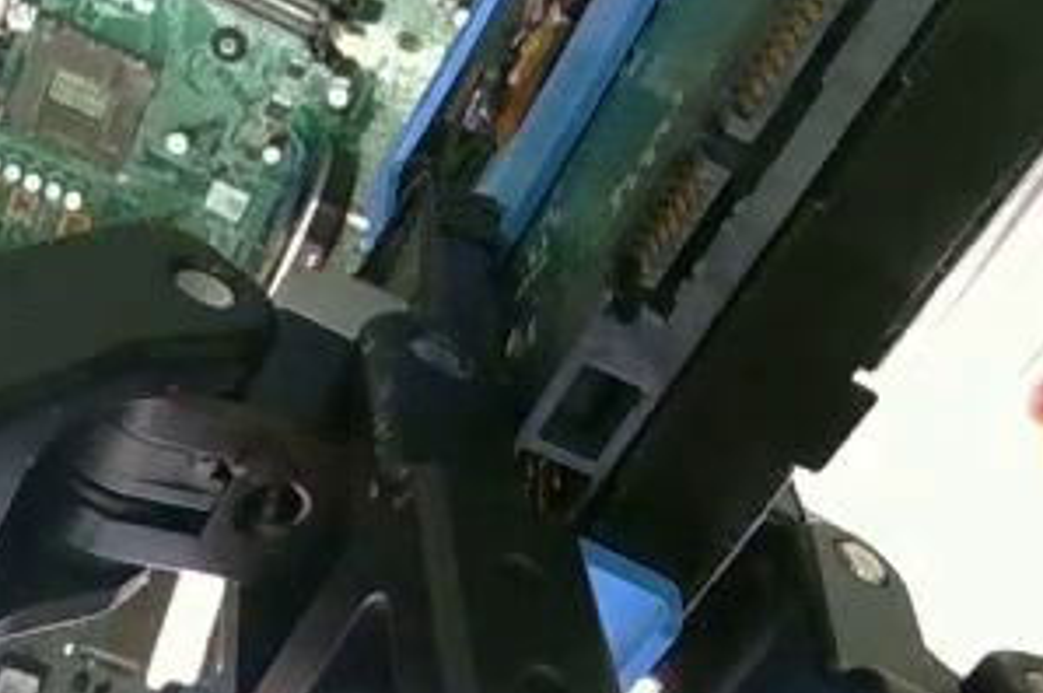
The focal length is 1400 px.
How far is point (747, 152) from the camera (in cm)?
10.2
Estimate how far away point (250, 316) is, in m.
0.109
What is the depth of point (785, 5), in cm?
9.9
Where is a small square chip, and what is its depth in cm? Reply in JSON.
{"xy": [85, 89], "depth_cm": 45.5}
